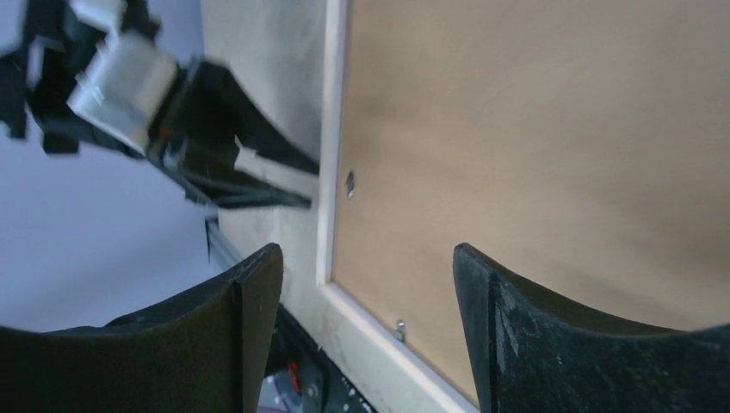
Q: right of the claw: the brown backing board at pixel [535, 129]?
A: yes
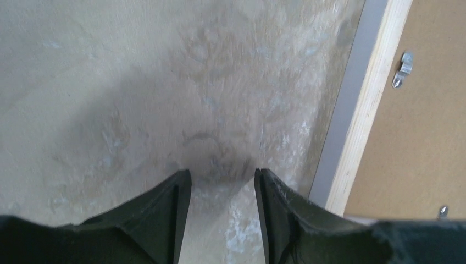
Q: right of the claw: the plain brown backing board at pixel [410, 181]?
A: yes
